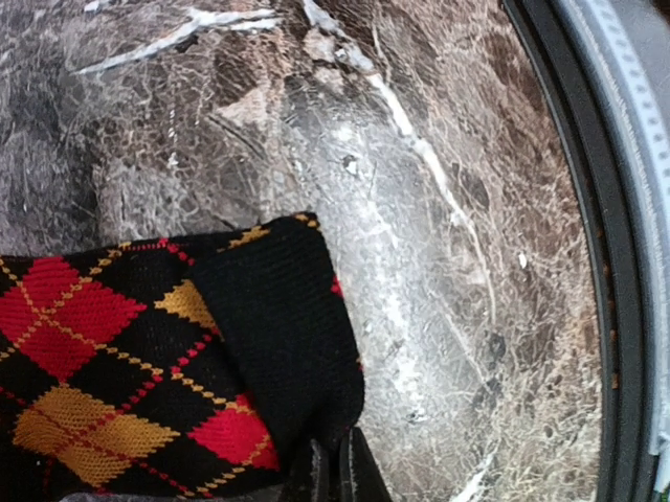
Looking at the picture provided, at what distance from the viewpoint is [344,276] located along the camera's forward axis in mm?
104

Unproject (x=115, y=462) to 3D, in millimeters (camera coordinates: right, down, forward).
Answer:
(-61, 61, 79)

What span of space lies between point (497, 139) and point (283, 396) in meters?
0.11

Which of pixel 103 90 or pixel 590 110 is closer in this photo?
pixel 103 90

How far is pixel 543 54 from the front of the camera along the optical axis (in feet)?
0.43

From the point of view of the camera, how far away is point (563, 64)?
134mm

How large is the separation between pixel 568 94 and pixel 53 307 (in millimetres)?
217

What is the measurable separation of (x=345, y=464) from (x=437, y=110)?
112 millimetres

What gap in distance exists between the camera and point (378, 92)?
110 mm

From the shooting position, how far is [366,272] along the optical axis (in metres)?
0.10

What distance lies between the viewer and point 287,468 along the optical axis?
0.290ft

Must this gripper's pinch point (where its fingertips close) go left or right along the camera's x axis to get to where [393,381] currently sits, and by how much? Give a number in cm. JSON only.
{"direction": "right", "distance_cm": 1.8}

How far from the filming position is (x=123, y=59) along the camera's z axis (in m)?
0.09

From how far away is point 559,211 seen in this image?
0.408ft

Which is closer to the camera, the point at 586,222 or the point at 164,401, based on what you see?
the point at 164,401

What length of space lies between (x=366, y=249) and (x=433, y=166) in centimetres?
3.7

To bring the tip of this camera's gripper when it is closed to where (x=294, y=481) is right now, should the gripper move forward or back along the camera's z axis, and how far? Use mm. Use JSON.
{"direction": "back", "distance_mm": 28}

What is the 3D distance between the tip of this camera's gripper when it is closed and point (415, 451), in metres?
0.03

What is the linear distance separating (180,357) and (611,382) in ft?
0.61

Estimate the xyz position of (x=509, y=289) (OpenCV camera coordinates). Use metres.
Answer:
(0.065, 0.013, 0.116)

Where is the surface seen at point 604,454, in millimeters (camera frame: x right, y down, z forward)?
(145, 105, 126)

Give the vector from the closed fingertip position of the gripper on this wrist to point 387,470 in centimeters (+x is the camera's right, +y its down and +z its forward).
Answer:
(1.8, 1.8, 1.0)

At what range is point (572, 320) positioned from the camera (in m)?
0.12

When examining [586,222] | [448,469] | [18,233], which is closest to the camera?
[18,233]

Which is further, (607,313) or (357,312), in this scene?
(607,313)

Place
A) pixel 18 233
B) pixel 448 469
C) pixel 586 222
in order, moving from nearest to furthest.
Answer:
pixel 18 233 < pixel 448 469 < pixel 586 222

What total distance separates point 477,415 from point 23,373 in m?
0.15
